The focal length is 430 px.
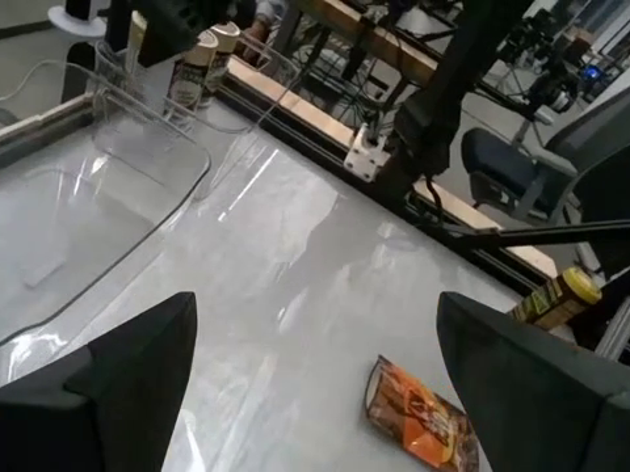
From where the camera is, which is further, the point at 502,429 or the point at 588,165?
the point at 588,165

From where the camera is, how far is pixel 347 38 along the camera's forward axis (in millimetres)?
1569

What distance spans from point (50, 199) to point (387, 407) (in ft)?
1.210

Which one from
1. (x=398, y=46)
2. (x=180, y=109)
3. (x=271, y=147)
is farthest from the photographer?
(x=398, y=46)

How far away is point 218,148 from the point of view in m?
0.565

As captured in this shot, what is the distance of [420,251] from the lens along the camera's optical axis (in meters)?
0.629

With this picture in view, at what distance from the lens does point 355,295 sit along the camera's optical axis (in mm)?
496

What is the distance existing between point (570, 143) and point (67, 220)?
2.388m

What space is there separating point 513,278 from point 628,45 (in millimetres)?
4345

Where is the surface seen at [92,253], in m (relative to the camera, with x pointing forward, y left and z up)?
(0.365, 0.199, -0.016)

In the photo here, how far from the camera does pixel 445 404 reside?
439mm

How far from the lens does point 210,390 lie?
0.335 meters

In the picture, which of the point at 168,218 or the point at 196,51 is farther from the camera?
the point at 196,51

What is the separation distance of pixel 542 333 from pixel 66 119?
1.667 ft

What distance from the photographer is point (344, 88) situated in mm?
2660

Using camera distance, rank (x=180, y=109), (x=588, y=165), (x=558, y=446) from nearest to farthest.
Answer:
(x=558, y=446) < (x=180, y=109) < (x=588, y=165)

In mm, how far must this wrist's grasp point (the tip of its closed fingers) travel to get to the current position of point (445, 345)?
31

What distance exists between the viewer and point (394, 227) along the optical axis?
641mm

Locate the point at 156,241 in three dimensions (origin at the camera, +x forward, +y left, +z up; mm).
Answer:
(409, 156, -6)

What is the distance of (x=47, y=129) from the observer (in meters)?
0.428

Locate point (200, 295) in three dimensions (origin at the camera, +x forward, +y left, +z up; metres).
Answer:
(0.392, 0.108, -0.056)

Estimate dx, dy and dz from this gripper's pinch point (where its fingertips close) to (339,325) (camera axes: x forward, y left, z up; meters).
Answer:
(0.342, -0.023, -0.075)

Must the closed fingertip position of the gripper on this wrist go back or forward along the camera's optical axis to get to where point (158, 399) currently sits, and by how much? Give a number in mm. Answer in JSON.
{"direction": "back", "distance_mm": 32}

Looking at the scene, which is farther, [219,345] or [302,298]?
[302,298]

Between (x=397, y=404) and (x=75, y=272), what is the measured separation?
31.0 centimetres

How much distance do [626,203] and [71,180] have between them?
9.465 feet

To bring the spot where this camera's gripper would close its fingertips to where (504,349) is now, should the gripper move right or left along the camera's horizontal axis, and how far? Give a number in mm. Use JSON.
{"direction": "right", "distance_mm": 34}
